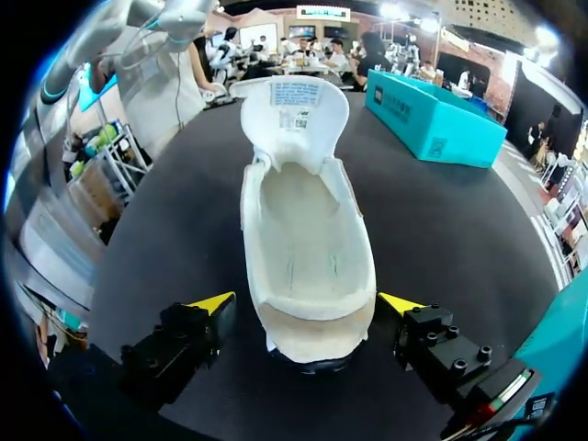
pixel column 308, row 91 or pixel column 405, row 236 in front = Pixel column 308, row 91.
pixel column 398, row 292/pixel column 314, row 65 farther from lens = Pixel column 314, row 65.
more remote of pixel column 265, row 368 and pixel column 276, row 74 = Pixel column 276, row 74.
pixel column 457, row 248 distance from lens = 21.2 centimetres.
